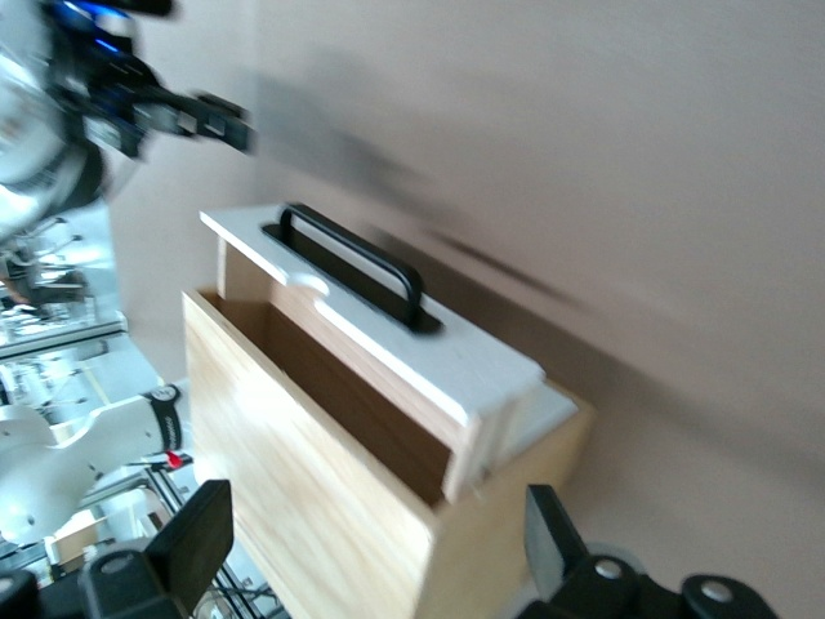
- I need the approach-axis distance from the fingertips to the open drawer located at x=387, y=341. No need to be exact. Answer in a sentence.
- Depth-wise, along the approach, the open drawer located at x=387, y=341 lies in front of the fingers by 5 inches.
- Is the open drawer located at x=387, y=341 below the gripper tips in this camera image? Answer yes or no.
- No.
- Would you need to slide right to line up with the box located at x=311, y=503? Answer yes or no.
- No
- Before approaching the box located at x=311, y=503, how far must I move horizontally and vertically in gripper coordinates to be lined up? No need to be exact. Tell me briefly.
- You'd move 3 inches to the left and 4 inches down.
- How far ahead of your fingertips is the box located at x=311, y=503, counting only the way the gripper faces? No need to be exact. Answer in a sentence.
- Projected onto the approach axis, the distance from the fingertips to the box located at x=311, y=503 comes to 8 inches.
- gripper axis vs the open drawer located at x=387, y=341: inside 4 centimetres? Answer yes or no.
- Yes
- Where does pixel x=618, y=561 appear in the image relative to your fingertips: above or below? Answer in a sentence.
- In the image, pixel x=618, y=561 is below the fingertips.
